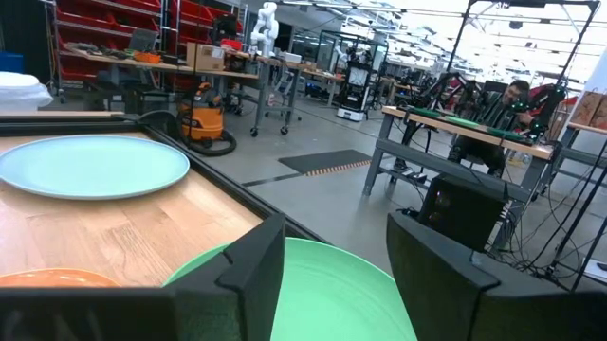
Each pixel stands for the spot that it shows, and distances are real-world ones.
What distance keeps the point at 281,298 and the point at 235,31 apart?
14.311ft

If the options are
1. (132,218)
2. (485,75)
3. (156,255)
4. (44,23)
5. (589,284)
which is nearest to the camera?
(156,255)

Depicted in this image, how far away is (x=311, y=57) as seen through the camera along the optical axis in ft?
18.305

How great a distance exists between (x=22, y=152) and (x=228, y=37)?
4.026 meters

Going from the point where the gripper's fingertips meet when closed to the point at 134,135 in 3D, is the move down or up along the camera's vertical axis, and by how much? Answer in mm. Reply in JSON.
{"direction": "up", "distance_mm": 103}

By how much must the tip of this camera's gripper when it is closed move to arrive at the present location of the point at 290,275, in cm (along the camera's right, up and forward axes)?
(-2.6, -9.9, 24.8)

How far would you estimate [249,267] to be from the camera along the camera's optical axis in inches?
2.61

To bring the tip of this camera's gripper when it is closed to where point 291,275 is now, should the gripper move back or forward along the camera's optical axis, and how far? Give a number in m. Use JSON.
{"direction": "forward", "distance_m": 0.248}

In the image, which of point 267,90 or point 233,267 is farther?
point 267,90

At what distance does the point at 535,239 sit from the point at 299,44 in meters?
4.584

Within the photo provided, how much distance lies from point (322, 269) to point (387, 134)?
241.6cm

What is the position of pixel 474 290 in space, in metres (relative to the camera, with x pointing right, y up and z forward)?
(0.033, -0.023, 0.060)

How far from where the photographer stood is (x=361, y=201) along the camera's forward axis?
270.6cm

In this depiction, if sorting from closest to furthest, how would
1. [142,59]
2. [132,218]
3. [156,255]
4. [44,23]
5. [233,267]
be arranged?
[233,267] < [156,255] < [132,218] < [142,59] < [44,23]

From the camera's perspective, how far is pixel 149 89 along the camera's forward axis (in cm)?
279.1

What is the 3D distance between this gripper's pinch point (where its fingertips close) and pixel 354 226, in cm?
222.0

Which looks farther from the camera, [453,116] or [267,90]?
[267,90]

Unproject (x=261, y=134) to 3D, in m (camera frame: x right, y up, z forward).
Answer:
(-0.554, 0.497, 3.981)

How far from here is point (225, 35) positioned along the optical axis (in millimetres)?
4042

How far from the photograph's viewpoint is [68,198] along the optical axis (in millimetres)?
411

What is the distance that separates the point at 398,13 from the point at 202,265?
6193 mm

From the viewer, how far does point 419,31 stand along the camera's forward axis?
526.1cm

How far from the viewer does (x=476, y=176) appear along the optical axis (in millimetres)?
2037

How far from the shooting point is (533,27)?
13.553 ft

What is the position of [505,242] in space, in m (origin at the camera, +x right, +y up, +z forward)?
(1.431, -0.489, 2.175)

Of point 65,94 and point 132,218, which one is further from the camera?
point 65,94

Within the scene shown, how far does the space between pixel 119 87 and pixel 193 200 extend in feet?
8.926
